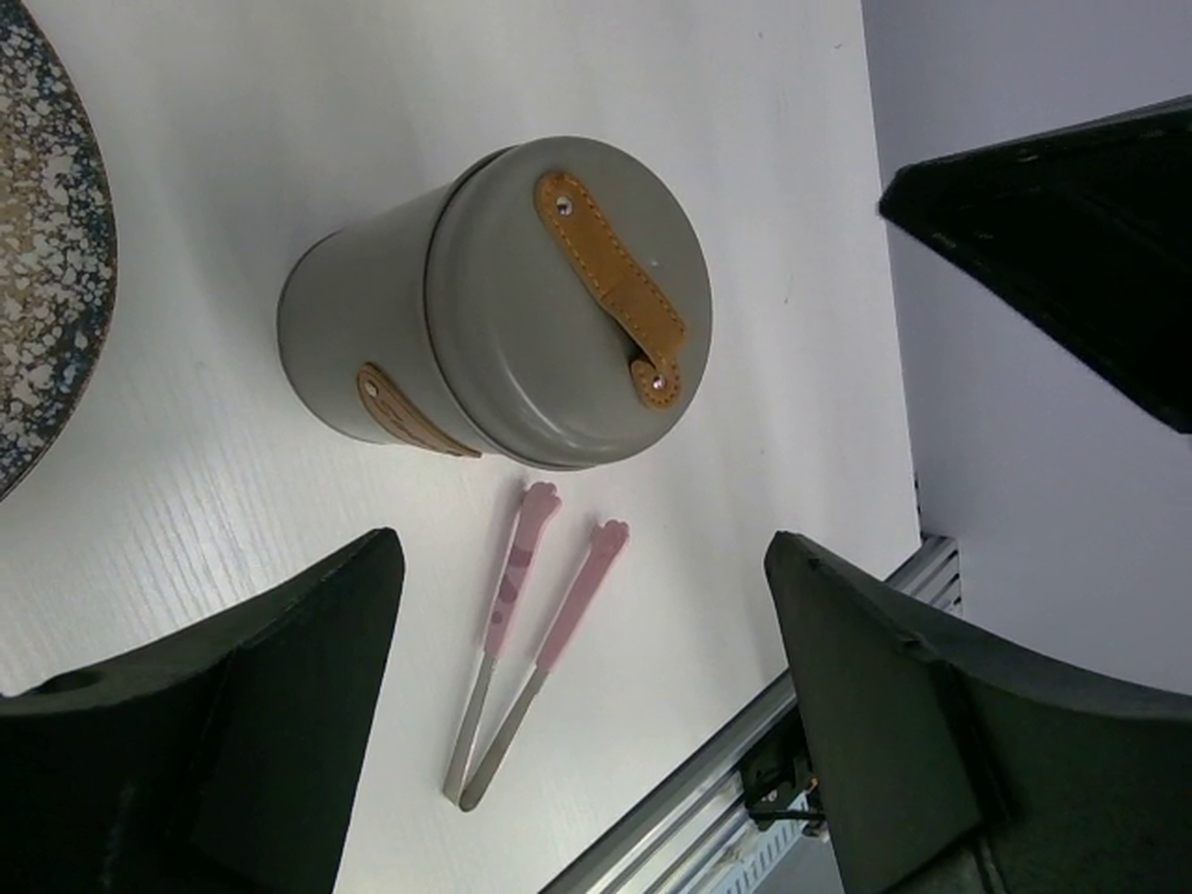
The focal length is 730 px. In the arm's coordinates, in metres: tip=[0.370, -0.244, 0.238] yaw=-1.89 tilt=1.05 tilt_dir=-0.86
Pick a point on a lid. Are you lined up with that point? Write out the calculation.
Lid: at (552, 377)
Where the gripper would land if lowered straight down: (247, 485)
Gap right in the image: about 0.038 m
Gap up in the image: about 0.040 m
Image right, in the arm's axes = (cos(yaw), sin(yaw)) = (cos(-1.89), sin(-1.89)) = (-0.314, -0.949)
Image up, in the arm's axes = (-sin(yaw), cos(yaw)) = (0.949, -0.314)
Move = gap right * image right + gap up * image up = 0.038 * (-0.314, -0.949) + 0.040 * (0.949, -0.314) = (0.026, -0.049) m
Goal = tip + move = (0.370, -0.244) + (0.026, -0.049) = (0.396, -0.293) m
Length of the move = sqrt(0.026^2 + (-0.049)^2) = 0.055 m
Lined up (within 0.02 m)? 0.055 >= 0.02, so no
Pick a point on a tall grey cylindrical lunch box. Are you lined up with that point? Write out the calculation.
Tall grey cylindrical lunch box: at (518, 315)
Where the gripper would land if lowered straight down: (247, 485)
Gap right in the image: about 0.026 m
Gap up in the image: about 0.057 m
Image right, in the arm's axes = (cos(yaw), sin(yaw)) = (cos(-1.89), sin(-1.89)) = (-0.314, -0.949)
Image up, in the arm's axes = (-sin(yaw), cos(yaw)) = (0.949, -0.314)
Move = gap right * image right + gap up * image up = 0.026 * (-0.314, -0.949) + 0.057 * (0.949, -0.314) = (0.046, -0.043) m
Goal = tip + move = (0.370, -0.244) + (0.046, -0.043) = (0.416, -0.287) m
Length of the move = sqrt(0.046^2 + (-0.043)^2) = 0.063 m
Lined up (within 0.02 m)? 0.063 >= 0.02, so no
